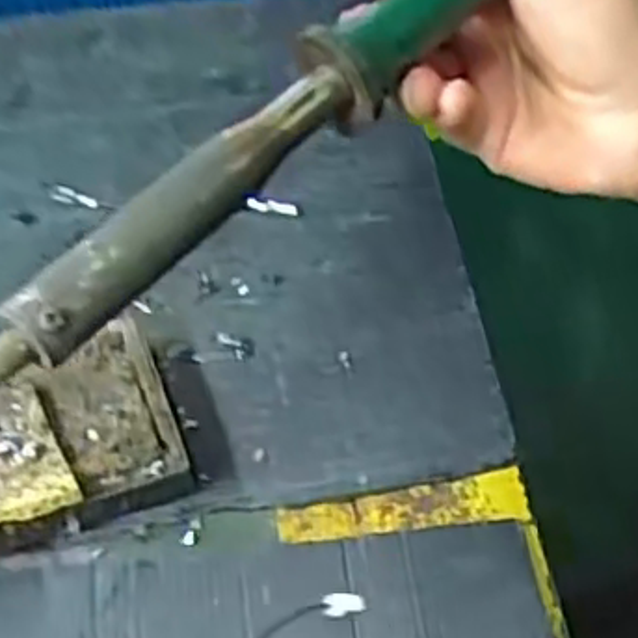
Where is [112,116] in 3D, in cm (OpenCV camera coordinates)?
(-8.9, -8.7, 48.8)

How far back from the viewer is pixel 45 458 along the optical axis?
362mm

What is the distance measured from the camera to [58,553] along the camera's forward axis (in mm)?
363

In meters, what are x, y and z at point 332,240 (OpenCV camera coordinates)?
(0.006, -0.032, 0.443)

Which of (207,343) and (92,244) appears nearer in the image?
(92,244)

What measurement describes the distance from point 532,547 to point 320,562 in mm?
74

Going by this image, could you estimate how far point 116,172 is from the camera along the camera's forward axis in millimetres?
468

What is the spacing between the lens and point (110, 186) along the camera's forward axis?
0.465m

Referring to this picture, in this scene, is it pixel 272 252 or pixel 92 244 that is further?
pixel 272 252

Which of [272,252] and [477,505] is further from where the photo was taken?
[272,252]

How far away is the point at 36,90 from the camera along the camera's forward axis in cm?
49.4

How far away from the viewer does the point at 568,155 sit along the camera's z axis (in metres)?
0.368

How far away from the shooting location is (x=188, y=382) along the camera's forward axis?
406 mm

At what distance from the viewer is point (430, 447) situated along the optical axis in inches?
14.88

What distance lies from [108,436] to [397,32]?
167 millimetres

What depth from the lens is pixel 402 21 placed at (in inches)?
13.37

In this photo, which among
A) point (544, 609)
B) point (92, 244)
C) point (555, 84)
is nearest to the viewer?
point (92, 244)

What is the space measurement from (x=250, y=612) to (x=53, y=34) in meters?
0.295

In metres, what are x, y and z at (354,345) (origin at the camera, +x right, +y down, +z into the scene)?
(0.014, 0.010, 0.412)

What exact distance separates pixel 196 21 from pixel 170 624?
287 millimetres

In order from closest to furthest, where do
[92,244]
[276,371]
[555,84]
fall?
[92,244] < [555,84] < [276,371]

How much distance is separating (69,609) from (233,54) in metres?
0.269

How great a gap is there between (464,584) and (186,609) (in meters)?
0.092
